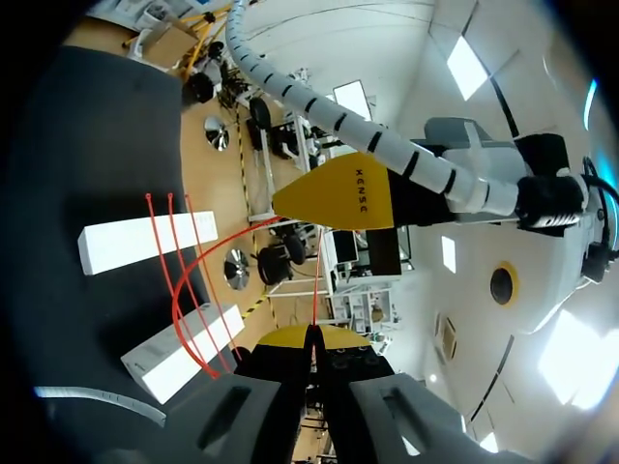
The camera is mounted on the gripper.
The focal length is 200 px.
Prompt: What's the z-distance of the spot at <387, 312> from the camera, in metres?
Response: Around 4.406 metres.

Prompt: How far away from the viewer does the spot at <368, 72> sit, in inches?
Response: Around 97.8 inches.

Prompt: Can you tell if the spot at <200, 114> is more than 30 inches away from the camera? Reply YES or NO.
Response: YES.

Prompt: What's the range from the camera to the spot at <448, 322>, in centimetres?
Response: Around 308.4 centimetres.

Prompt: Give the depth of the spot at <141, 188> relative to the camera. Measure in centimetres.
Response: Around 30.5 centimetres.

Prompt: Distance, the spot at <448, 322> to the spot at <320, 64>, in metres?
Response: Around 4.935 metres.

